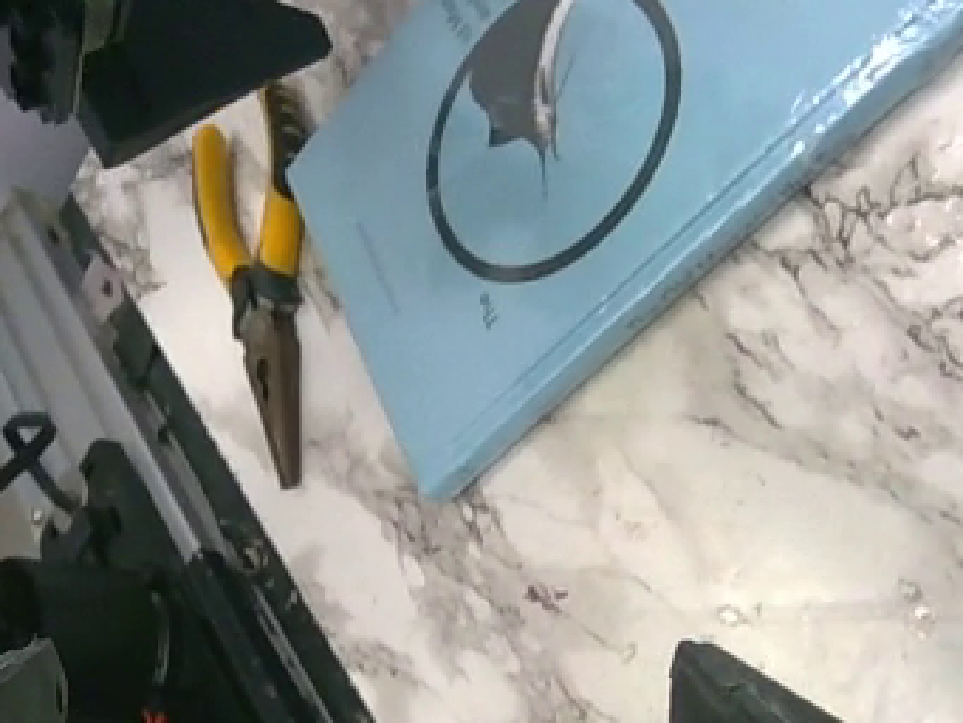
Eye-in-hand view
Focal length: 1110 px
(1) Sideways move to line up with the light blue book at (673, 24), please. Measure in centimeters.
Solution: Right by 7.8 cm
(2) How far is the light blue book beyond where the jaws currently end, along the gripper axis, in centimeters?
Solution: 20.7 cm
